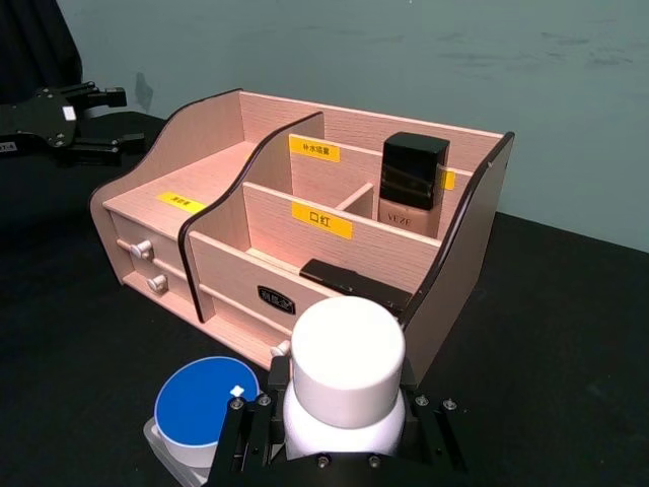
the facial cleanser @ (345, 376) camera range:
4.3 inches
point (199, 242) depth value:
10.7 inches
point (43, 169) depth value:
23.9 inches
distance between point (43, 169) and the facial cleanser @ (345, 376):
26.6 inches
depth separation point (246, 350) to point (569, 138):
4.0 inches
